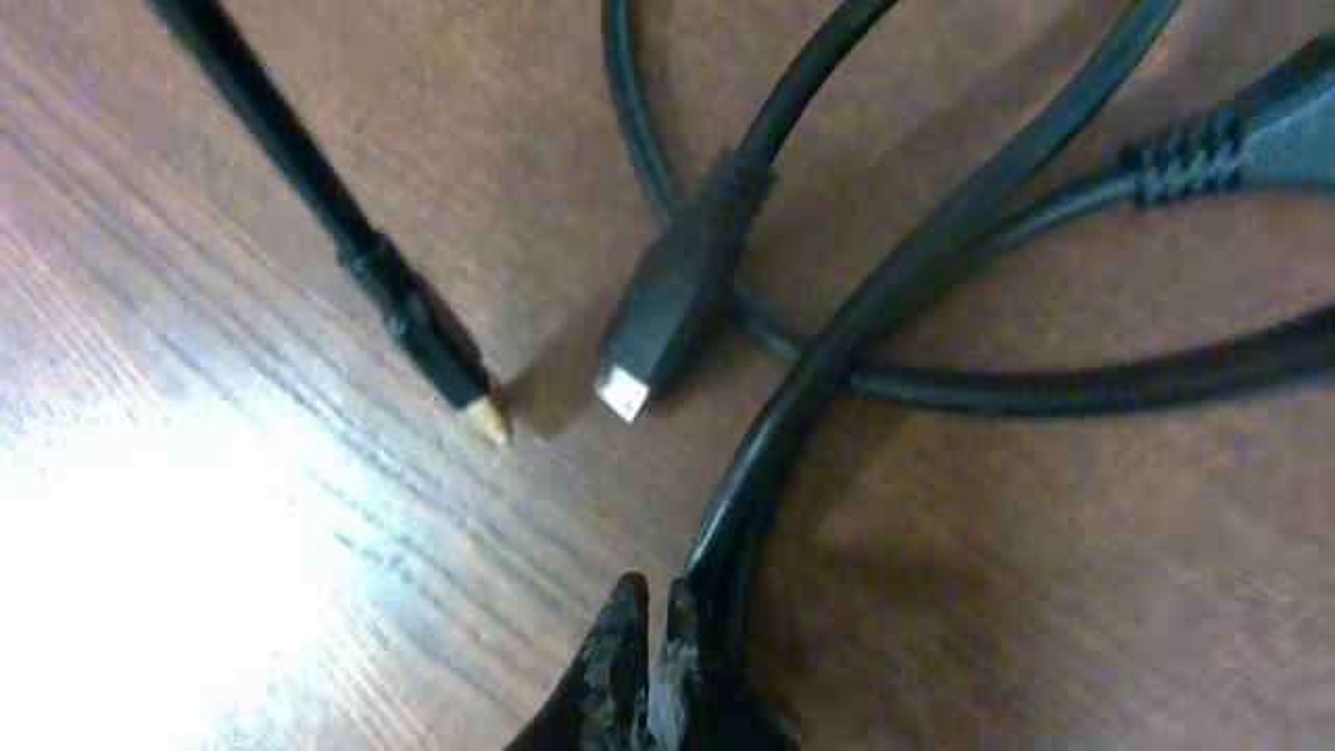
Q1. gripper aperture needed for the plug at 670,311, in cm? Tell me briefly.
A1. To grasp the plug at 670,311, the gripper must open about 1.5 centimetres.

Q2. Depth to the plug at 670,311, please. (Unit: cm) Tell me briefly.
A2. Along the camera's viewing axis, the plug at 670,311 is 10.4 centimetres out.

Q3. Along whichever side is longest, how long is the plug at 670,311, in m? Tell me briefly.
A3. Measured along its longest side, the plug at 670,311 is about 0.044 metres.

